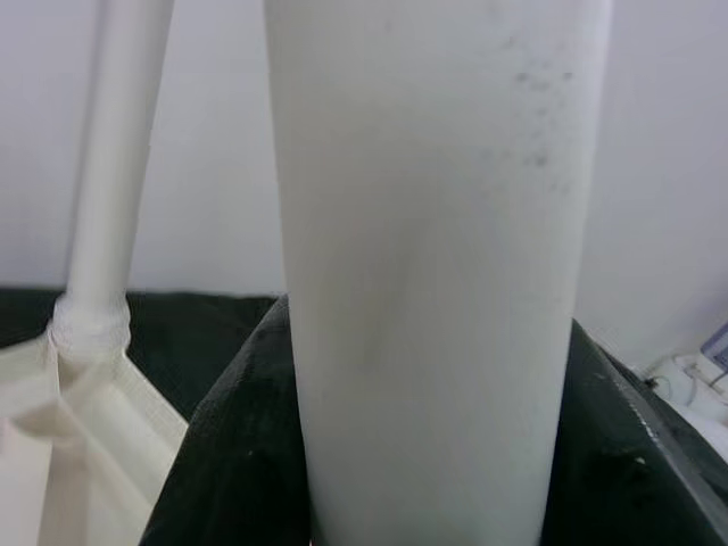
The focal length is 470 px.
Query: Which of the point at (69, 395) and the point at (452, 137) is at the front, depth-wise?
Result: point at (452, 137)
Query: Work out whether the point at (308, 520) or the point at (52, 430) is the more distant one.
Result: point at (52, 430)
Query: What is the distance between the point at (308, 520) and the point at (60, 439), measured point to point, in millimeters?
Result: 309
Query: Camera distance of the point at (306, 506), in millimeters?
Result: 62
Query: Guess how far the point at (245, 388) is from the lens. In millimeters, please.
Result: 61
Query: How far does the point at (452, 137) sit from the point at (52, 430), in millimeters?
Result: 346
